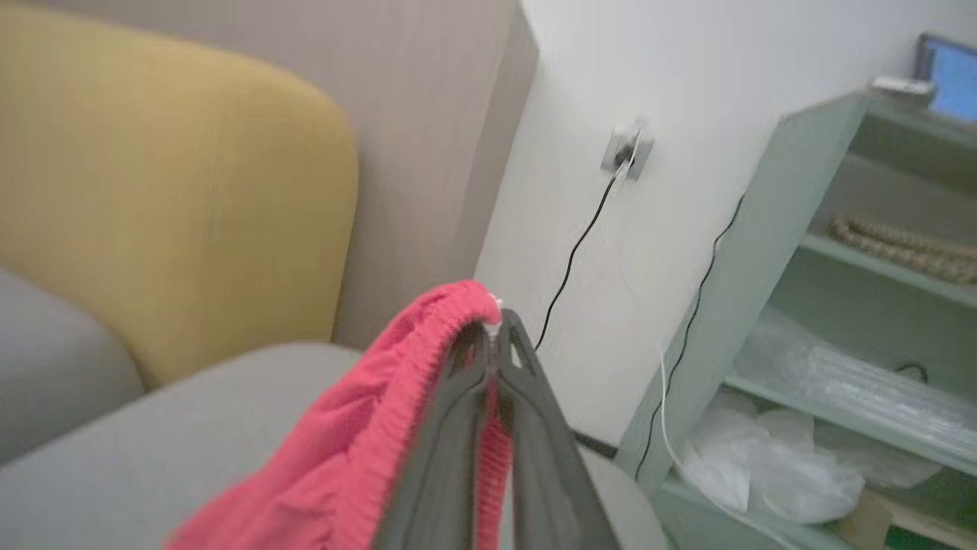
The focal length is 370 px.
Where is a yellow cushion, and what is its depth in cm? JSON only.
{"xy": [178, 153], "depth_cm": 40.8}
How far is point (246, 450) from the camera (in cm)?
28.5
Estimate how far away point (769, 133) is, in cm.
75.2
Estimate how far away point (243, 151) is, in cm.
44.1
